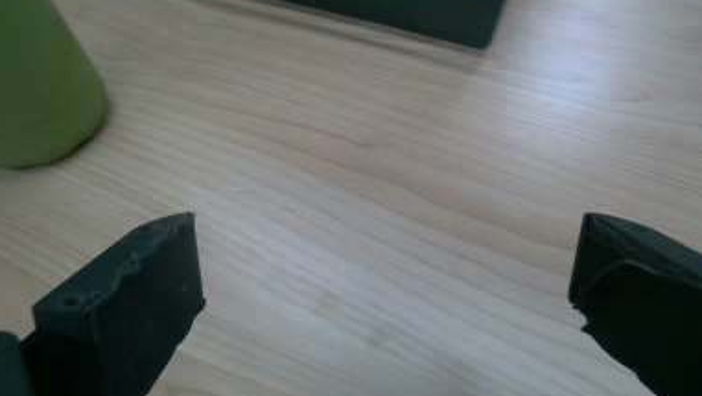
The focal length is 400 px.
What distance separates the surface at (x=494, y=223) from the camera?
16.9 cm
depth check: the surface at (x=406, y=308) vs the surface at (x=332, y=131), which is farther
the surface at (x=332, y=131)
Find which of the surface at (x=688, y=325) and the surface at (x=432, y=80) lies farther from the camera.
the surface at (x=432, y=80)
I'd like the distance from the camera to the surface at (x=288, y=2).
26.5 cm
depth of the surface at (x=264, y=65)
23.0 cm
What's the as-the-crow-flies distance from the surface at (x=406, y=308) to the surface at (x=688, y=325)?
9.5 cm
